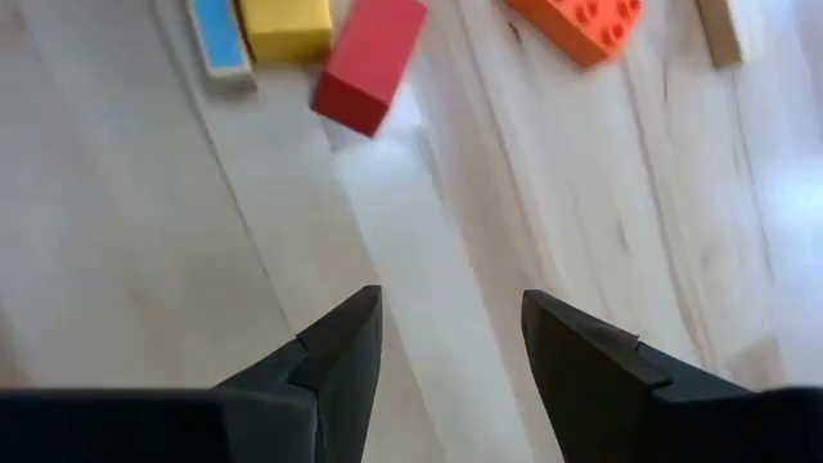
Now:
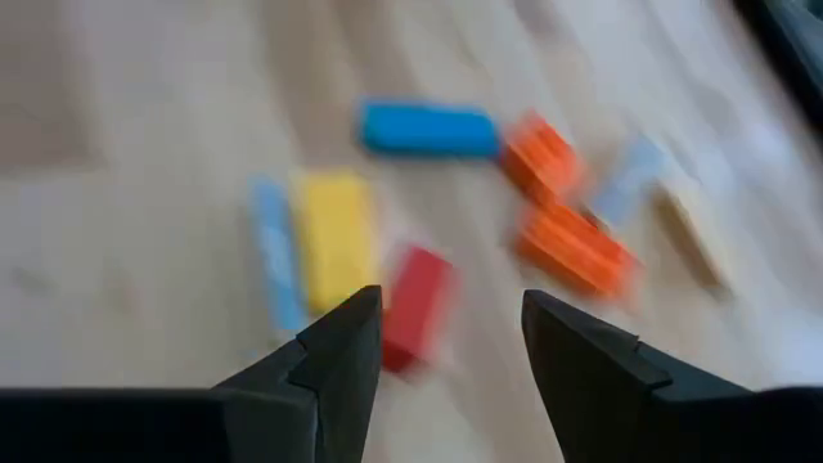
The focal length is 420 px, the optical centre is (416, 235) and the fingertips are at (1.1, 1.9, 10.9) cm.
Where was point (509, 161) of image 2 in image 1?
out of view
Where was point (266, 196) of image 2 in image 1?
out of view
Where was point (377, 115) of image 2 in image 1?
out of view
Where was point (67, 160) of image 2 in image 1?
out of view
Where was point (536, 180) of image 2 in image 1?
out of view
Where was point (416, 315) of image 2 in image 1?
[387, 69]
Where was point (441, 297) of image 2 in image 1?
[415, 47]
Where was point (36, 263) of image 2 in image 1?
out of view
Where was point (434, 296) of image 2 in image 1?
[410, 50]
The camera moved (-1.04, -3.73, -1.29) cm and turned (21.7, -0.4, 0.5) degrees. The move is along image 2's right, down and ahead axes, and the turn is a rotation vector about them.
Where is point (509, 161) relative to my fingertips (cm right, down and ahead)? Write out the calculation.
In image 1: out of view, so can't triangulate
Estimated depth ≈ 24.2 cm
Right of the camera = (x - centre x) × depth / focal length = (509 - 416) × 24.2 / 420 = 5.4 cm
Down from the camera = (y - centre y) × depth / focal length = (161 - 235) × 24.2 / 420 = -4.3 cm
From the fingertips = (right, down, depth) - fingertips = (5.4, -4.3, 24.2) - (1.1, 1.9, 10.9) = (4.3, -6.2, 13.3) cm
Would closing now pinch that exact spot? no
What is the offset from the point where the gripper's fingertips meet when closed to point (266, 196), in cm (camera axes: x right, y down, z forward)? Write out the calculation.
In image 1: out of view, so can't triangulate
Estimated depth ≈ 19.5 cm
Right of the camera = (x - centre x) × depth / focal length = (266 - 416) × 19.5 / 420 = -7.0 cm
Down from the camera = (y - centre y) × depth / focal length = (196 - 235) × 19.5 / 420 = -1.8 cm
From the fingertips = (right, down, depth) - fingertips = (-7.0, -1.8, 19.5) - (1.1, 1.9, 10.9) = (-8.1, -3.7, 8.6) cm
Would closing now pinch that exact spot? no
